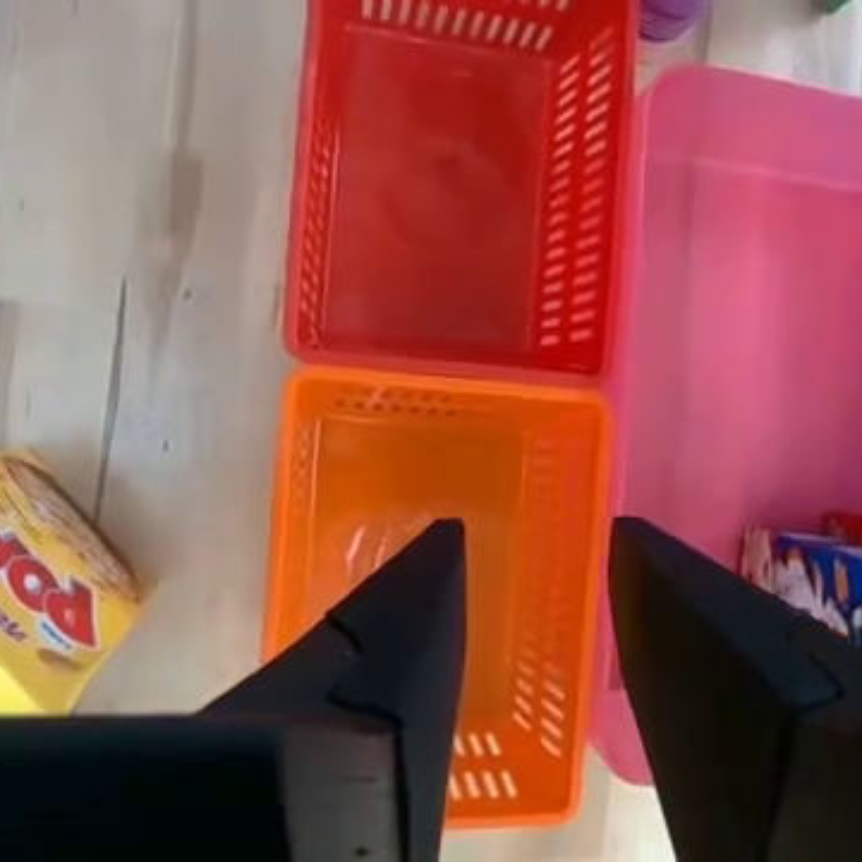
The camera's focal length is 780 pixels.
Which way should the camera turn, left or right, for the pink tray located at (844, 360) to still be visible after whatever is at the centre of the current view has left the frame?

right

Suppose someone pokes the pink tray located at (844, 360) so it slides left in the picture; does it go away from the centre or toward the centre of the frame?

toward the centre

